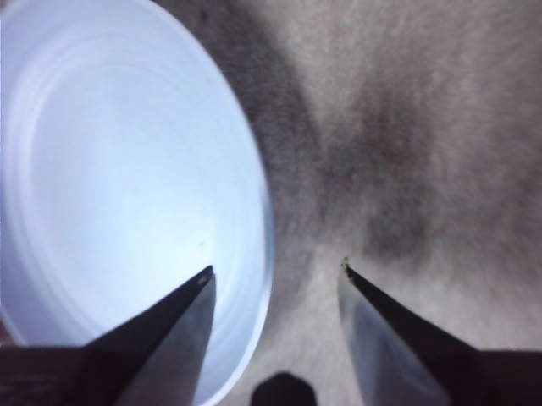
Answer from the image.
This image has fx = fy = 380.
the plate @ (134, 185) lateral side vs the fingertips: left
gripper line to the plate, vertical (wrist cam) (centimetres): 1.5 up
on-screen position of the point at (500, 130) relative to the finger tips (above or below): above
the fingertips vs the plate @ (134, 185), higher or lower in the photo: lower
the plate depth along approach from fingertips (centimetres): 5.5
